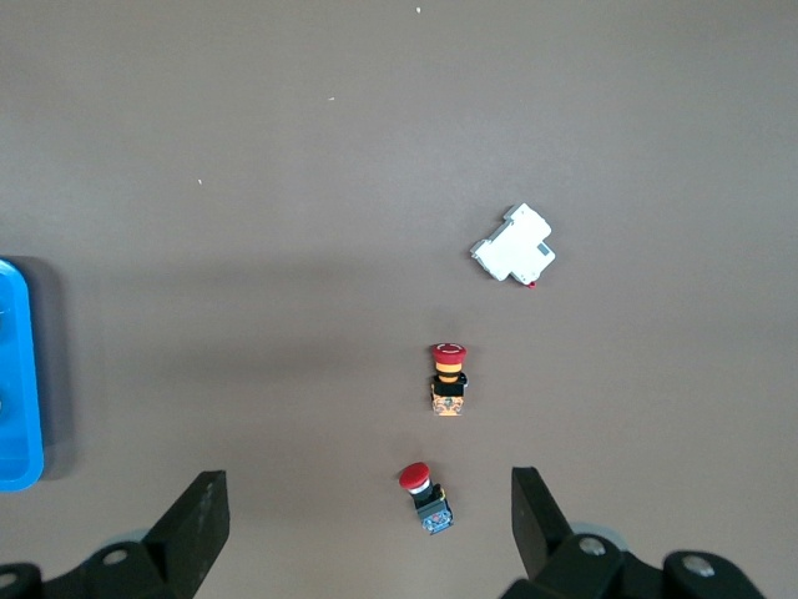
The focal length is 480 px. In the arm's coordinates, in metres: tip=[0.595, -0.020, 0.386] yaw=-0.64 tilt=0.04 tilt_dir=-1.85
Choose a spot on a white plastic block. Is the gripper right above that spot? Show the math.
White plastic block: at (516, 252)
Going straight down, the gripper lands at: (384, 302)
Error right in the image ≈ 0.142 m
Error up in the image ≈ 0.056 m
Image right, in the arm's axes = (cos(yaw), sin(yaw)) = (cos(-0.64), sin(-0.64)) = (0.802, -0.597)
Image up, in the arm's axes = (-sin(yaw), cos(yaw)) = (0.597, 0.802)
Move = error right · image right + error up · image up = 0.142 · (0.802, -0.597) + 0.056 · (0.597, 0.802) = (0.147, -0.040) m
Target = tip + move = (0.595, -0.020) + (0.147, -0.040) = (0.742, -0.060) m
Length of the move = √(0.147² + (-0.040)²) = 0.152 m
Lined up (within 0.02 m)? 0.152 ≥ 0.02, so no
